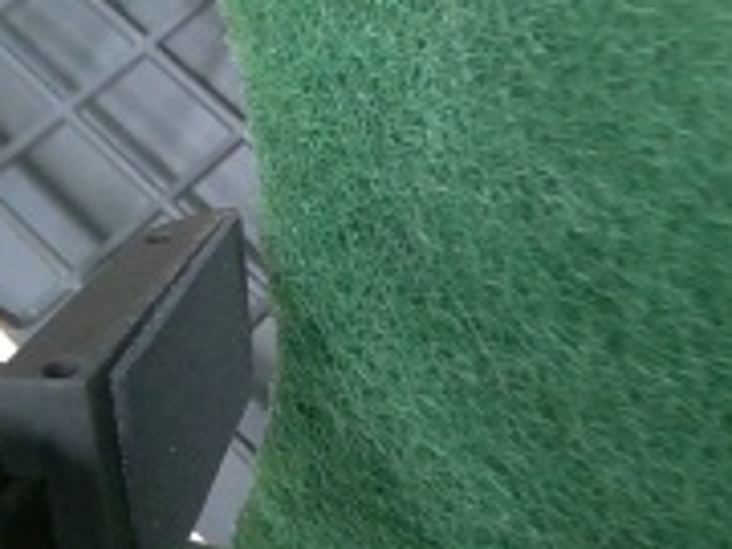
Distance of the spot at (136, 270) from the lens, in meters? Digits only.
0.084
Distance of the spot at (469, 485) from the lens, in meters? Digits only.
0.084
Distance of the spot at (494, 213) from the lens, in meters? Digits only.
0.076
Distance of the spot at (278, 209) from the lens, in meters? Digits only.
0.087
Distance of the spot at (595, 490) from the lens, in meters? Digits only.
0.079
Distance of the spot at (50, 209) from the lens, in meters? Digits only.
0.184
